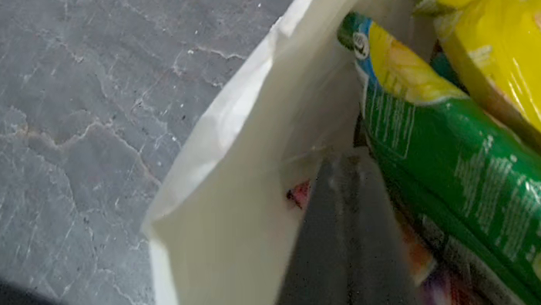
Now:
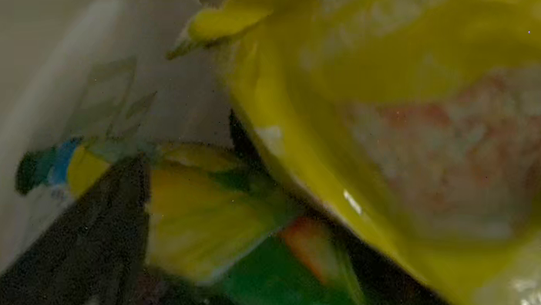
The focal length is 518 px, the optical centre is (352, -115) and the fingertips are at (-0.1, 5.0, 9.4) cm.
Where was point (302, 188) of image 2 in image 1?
[491, 87]
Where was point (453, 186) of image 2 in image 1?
out of view
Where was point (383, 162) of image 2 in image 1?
out of view
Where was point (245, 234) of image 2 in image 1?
[455, 99]
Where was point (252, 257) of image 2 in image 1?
[459, 101]
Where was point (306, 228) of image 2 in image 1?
[485, 111]
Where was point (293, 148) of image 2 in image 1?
[495, 56]
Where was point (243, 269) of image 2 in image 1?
[454, 103]
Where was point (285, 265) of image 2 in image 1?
[477, 119]
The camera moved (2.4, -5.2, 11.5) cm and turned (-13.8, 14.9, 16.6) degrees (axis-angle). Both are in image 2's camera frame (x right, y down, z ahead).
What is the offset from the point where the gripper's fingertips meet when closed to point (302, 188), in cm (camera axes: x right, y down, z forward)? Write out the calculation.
In image 1: (491, 87)
Lens distortion: small
Without the rotation = (491, 87) rotated by (13.8, -14.9, -16.6) degrees = (380, -76)
Shift in y = -76 − 188 = -264 px
Pixels from centre = -76 − (-115) = 39 px
Depth = (focal length × move down − pixels from centre × move ahead) ÷ shift = (518 × (-5.2) − 39 × 11.5) ÷ (-264) = (-2693.6 − 448.5) ÷ (-264) = -3142.1 ÷ (-264) = 11.9 cm
Right of the camera ≈ -1.1 cm
Down from the camera ≈ 6.5 cm
From the fingertips = (right, down, depth) − fingertips = (-1.1, 6.5, 11.9) − (-0.1, 5.0, 9.4) = (-1.0, 1.5, 2.5) cm
Would closing now pinch that exact spot? no
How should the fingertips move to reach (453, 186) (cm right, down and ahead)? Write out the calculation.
In image 1: out of view, so can't triangulate
Depth ≈ 9.0 cm
Right of the camera ≈ 1.8 cm
Down from the camera ≈ 4.9 cm
From the fingertips = (right, down, depth) − fingertips = (1.8, 4.9, 9.0) − (-0.1, 5.0, 9.4) = (1.9, -0.1, -0.4) cm
Would closing now pinch that exact spot? yes
